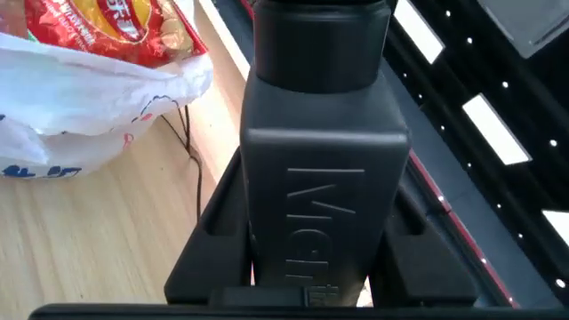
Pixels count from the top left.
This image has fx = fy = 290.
Q1. Depth to the spot at (x=369, y=95), please. Answer in cm. A rough figure will do. Reply in plain English.
A1. The spot at (x=369, y=95) sits about 7 cm away.

Q2. Depth to the spot at (x=435, y=278), please. Answer in cm. A rough figure will do. Reply in plain English.
A2. The spot at (x=435, y=278) sits about 7 cm away.

Q3. Depth to the spot at (x=214, y=259), please. Answer in cm. A rough figure will do. Reply in plain English.
A3. The spot at (x=214, y=259) sits about 7 cm away.

Q4. Depth to the spot at (x=36, y=300), please. Answer in cm. A rough figure will do. Reply in plain English.
A4. The spot at (x=36, y=300) sits about 19 cm away.

